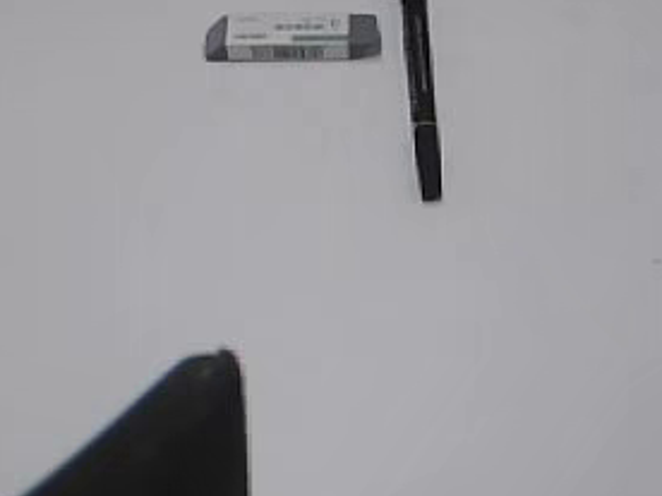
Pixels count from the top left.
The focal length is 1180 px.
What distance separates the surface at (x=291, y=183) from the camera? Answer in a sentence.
The photo places the surface at (x=291, y=183) at a depth of 0.418 m.
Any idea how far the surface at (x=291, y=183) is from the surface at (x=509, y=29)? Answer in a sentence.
The straight-line distance between the surface at (x=291, y=183) and the surface at (x=509, y=29) is 0.107 m.
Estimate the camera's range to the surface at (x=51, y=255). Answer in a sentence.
The z-distance from the camera to the surface at (x=51, y=255) is 0.409 m.
